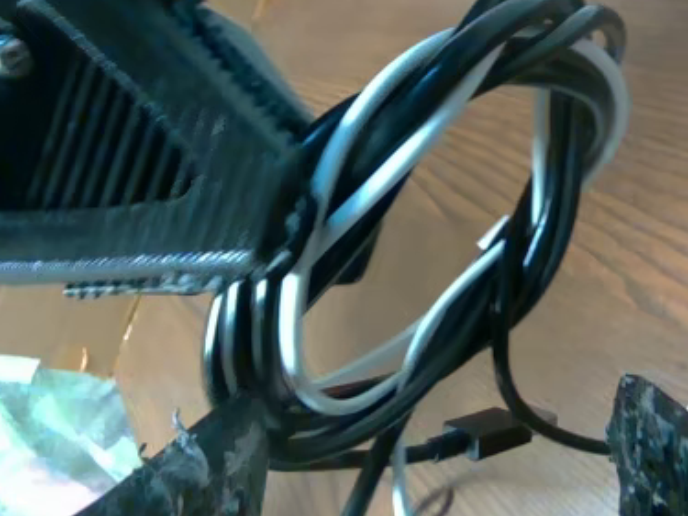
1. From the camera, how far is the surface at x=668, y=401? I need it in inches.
Roughly 3.1 in from the viewpoint.
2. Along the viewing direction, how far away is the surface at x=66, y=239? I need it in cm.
About 9.4 cm.
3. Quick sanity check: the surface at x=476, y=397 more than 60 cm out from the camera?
no
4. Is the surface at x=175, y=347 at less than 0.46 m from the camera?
no
